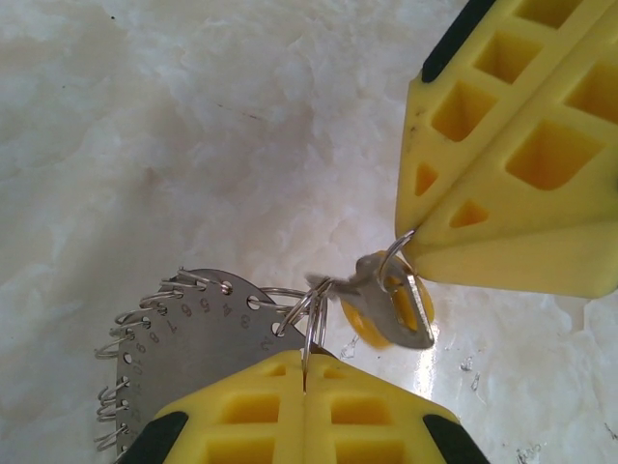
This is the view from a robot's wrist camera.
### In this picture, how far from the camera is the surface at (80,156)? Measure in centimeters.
22.4 centimeters.

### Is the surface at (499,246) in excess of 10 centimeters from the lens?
No.

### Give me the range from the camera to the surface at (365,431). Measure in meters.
0.060 meters.

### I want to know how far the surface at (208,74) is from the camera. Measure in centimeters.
26.9 centimeters.

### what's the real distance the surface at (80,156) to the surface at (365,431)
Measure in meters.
0.231 meters.

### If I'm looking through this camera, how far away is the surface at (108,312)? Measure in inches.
7.6 inches.

